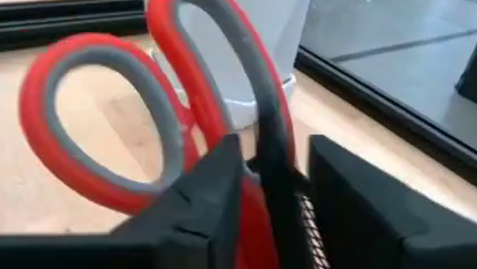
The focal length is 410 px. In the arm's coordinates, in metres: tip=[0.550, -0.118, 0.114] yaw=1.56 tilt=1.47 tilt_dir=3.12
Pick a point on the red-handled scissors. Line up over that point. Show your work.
Red-handled scissors: pixel (154, 91)
Going straight down, the gripper lands at: (273, 150)
Error right in the picture ≈ -0.033 m
Error up in the picture ≈ 0.006 m
Picture right, in the arm's axes = (cos(yaw), sin(yaw)) = (cos(1.56), sin(1.56)) = (0.011, 1.000)
Picture up, in the arm's axes = (-sin(yaw), cos(yaw)) = (-1.000, 0.011)
Move = error right * picture right + error up * picture up = -0.033 * (0.011, 1.000) + 0.006 * (-1.000, 0.011) = (-0.006, -0.033) m
New position = tip + move = (0.550, -0.118) + (-0.006, -0.033) = (0.544, -0.151) m
Distance to move = sqrt((-0.006)^2 + (-0.033)^2) = 0.034 m
Lined up to begin with (within 0.02 m)? 0.034 >= 0.02, so no
